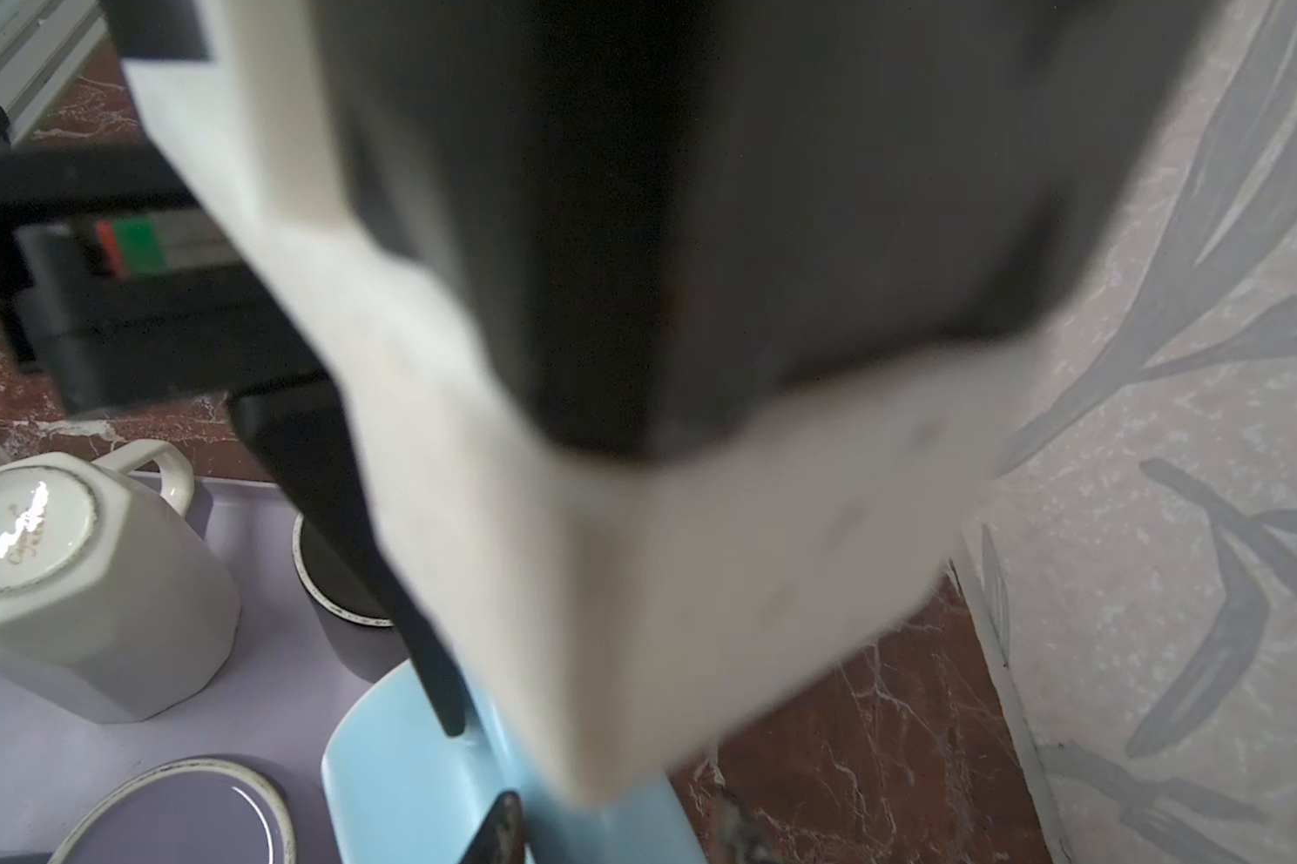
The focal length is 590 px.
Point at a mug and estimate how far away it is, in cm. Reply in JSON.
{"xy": [66, 579], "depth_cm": 20.1}
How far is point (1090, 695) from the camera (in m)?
0.392
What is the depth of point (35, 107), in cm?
43.9
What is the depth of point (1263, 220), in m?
0.328
